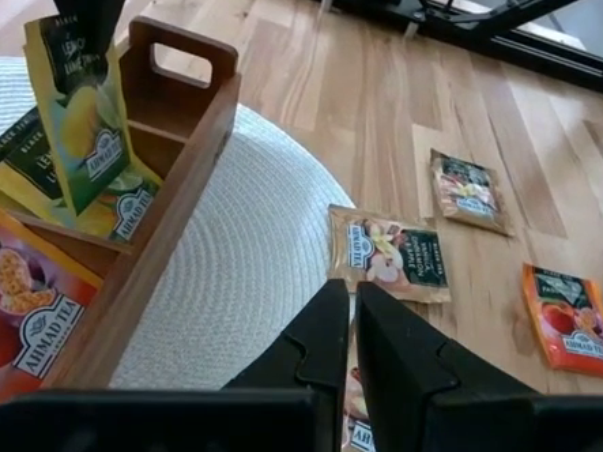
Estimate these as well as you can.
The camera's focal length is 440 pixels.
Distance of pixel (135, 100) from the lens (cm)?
Close to 29.3 cm.
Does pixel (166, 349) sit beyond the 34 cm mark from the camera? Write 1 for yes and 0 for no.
0
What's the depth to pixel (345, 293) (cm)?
It's about 9.8 cm away.
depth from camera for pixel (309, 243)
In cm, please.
Around 27.8 cm.
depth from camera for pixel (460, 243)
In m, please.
Somewhere near 0.313 m.
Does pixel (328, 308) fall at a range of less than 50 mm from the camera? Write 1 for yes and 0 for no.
0
